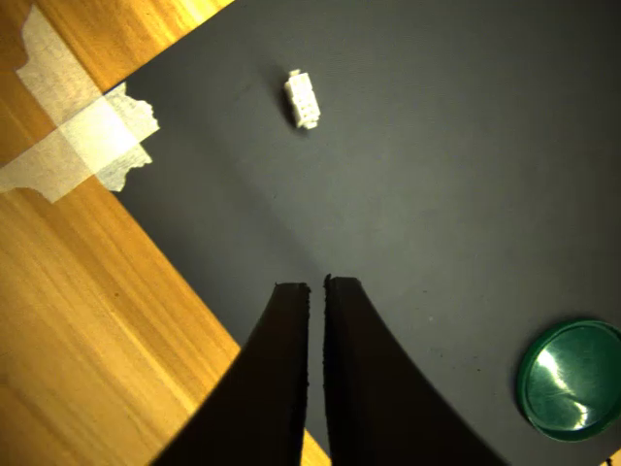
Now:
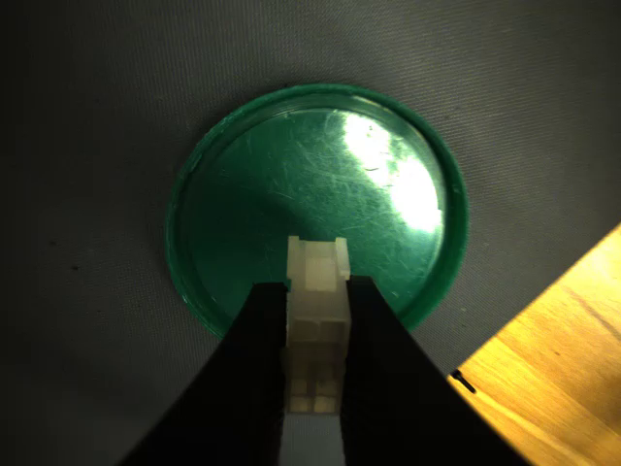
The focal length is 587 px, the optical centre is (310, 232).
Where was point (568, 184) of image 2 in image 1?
out of view
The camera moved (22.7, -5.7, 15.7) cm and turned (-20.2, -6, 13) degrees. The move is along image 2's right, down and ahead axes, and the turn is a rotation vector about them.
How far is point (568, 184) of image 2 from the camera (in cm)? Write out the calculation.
Same point in image 1: out of view, so can't triangulate
Depth by eye ~ 17.0 cm
